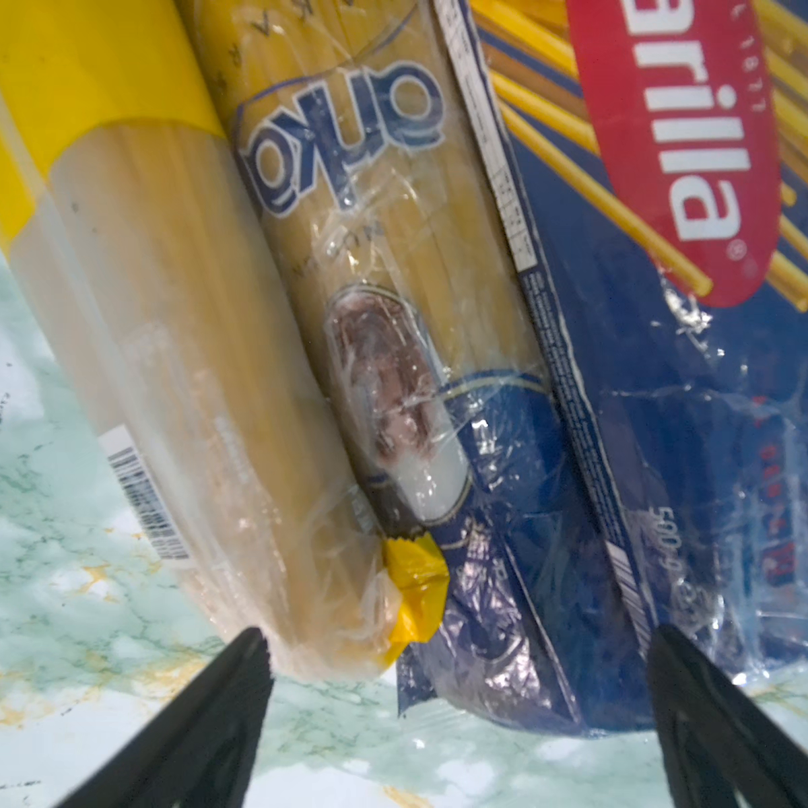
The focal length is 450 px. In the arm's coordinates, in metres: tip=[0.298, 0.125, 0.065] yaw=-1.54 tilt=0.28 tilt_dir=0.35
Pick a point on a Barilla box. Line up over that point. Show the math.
Barilla box: at (673, 122)
Going straight down, the gripper lands at: (457, 597)
Offset right in the picture ≈ 0.039 m
Offset up in the picture ≈ 0.097 m
Picture right, in the arm's axes = (cos(yaw), sin(yaw)) = (cos(-1.54), sin(-1.54)) = (0.031, -1.000)
Picture up, in the arm's axes = (-sin(yaw), cos(yaw)) = (1.000, 0.031)
Move = offset right × picture right + offset up × picture up = 0.039 × (0.031, -1.000) + 0.097 × (1.000, 0.031) = (0.098, -0.036) m
Goal = tip + move = (0.298, 0.125) + (0.098, -0.036) = (0.396, 0.089) m
Length of the move = √(0.098² + (-0.036)²) = 0.104 m
Lined up already (within 0.02 m)? 0.104 ≥ 0.02, so no
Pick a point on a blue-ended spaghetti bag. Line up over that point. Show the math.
Blue-ended spaghetti bag: at (328, 77)
Going straight down, the gripper lands at: (457, 597)
Offset right in the picture ≈ -0.027 m
Offset up in the picture ≈ 0.109 m
Picture right, in the arm's axes = (cos(yaw), sin(yaw)) = (cos(-1.54), sin(-1.54)) = (0.031, -1.000)
Picture up, in the arm's axes = (-sin(yaw), cos(yaw)) = (1.000, 0.031)
Move = offset right × picture right + offset up × picture up = -0.027 × (0.031, -1.000) + 0.109 × (1.000, 0.031) = (0.108, 0.030) m
Goal = tip + move = (0.298, 0.125) + (0.108, 0.030) = (0.406, 0.155) m
Length of the move = √(0.108² + 0.030²) = 0.112 m
Lined up already (within 0.02 m)? 0.112 ≥ 0.02, so no
